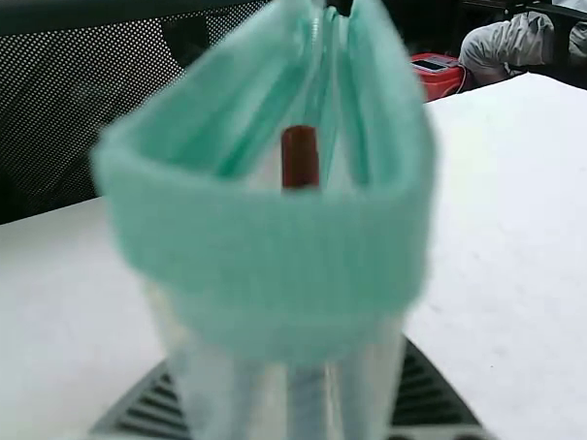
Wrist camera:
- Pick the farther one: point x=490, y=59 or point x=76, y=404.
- point x=490, y=59
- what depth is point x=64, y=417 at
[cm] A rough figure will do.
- around 25 cm
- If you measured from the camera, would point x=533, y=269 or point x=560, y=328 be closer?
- point x=560, y=328
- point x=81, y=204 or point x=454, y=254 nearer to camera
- point x=454, y=254
